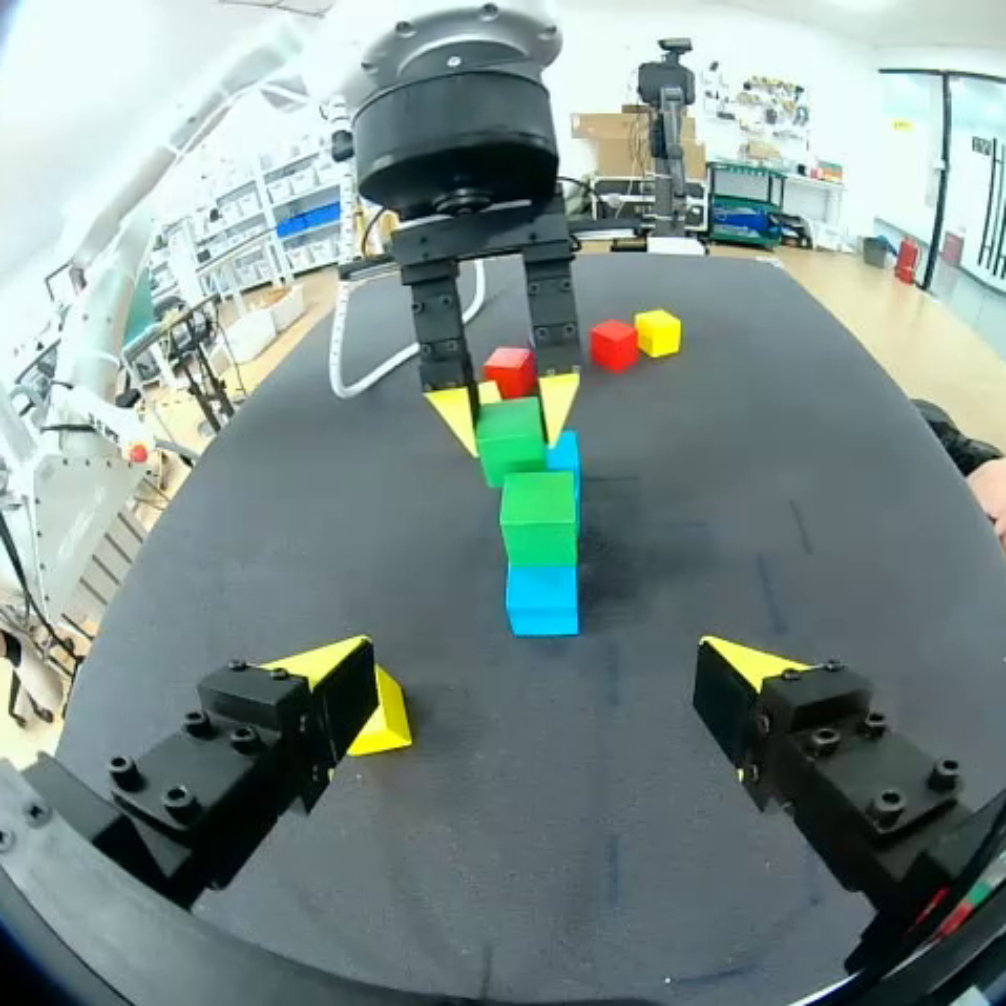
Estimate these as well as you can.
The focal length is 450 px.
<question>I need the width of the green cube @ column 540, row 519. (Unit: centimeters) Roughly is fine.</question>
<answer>3cm</answer>
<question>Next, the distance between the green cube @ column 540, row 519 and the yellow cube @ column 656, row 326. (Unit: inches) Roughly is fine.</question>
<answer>10in</answer>
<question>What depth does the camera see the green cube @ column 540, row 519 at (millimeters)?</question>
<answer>174mm</answer>
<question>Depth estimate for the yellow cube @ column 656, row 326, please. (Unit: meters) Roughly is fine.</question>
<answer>0.35m</answer>
